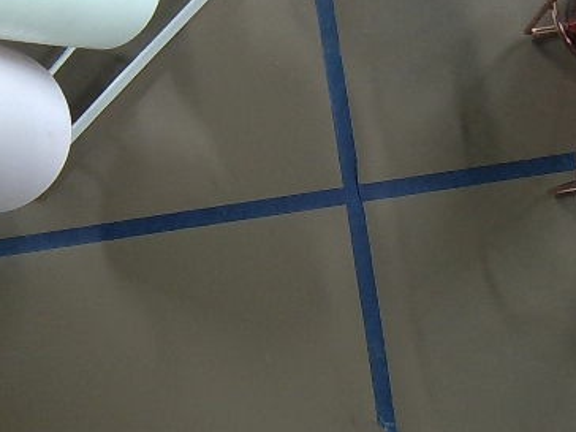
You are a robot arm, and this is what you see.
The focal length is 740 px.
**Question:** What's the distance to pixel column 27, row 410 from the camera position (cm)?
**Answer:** Its depth is about 43.3 cm.

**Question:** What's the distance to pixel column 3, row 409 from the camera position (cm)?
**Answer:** Its depth is about 43.5 cm.

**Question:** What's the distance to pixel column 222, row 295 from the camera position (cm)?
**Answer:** Its depth is about 42.2 cm.

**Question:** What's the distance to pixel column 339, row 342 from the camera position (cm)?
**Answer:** Its depth is about 41.4 cm.

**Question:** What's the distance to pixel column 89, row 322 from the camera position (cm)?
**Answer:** Its depth is about 43.0 cm.

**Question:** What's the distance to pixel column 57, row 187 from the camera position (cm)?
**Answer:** Its depth is about 43.3 cm.

